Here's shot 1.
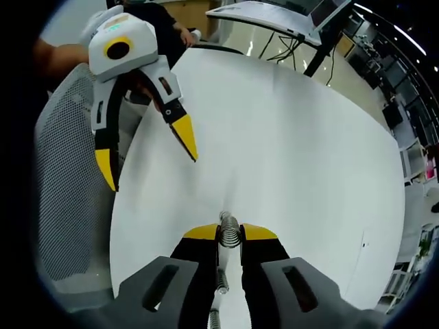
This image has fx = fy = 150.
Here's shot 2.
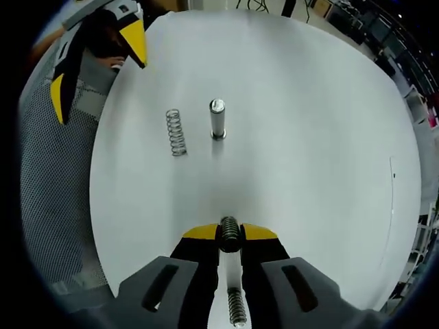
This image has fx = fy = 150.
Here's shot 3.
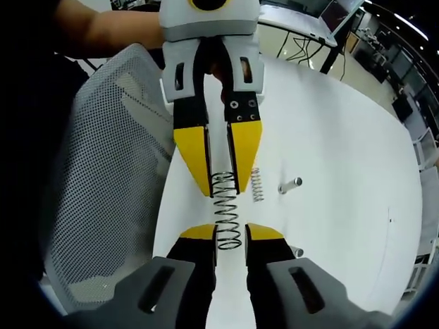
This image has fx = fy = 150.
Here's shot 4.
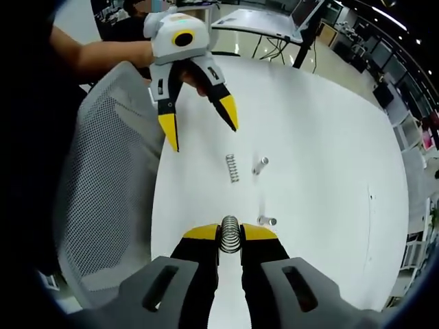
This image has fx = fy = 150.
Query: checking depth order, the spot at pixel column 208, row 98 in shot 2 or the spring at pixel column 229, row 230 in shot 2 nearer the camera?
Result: The spring at pixel column 229, row 230 in shot 2
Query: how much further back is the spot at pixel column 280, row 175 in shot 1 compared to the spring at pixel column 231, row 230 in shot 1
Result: Roughly 13.3 cm
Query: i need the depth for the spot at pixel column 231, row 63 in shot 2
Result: Roughly 17.9 cm
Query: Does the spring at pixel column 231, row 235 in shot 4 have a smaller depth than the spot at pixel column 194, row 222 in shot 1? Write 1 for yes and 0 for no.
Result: 1
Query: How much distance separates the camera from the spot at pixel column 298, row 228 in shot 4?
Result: Roughly 23.8 cm
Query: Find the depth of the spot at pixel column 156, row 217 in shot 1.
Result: Roughly 19.4 cm
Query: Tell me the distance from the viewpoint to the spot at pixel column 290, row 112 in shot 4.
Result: Roughly 33.8 cm
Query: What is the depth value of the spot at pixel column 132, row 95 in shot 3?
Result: Roughly 18.3 cm
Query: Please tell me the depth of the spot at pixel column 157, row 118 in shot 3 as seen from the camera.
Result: Roughly 24.5 cm
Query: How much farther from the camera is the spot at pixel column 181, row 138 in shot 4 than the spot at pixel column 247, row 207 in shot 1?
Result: 8.0 cm
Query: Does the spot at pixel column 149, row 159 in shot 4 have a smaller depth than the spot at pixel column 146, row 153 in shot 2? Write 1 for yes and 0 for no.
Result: 0
